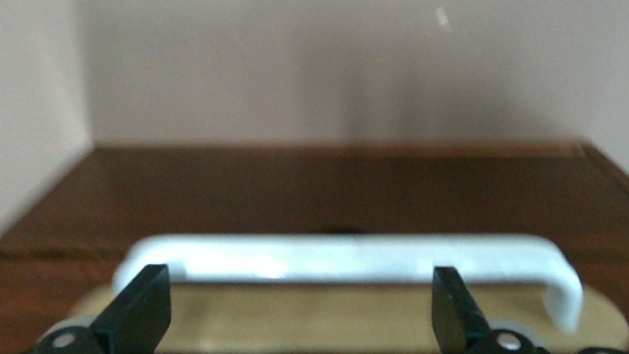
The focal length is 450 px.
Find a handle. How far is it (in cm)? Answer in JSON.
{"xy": [323, 260], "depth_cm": 16.2}
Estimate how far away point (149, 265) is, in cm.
14.7
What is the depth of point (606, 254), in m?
0.21
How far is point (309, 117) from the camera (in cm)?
30.5
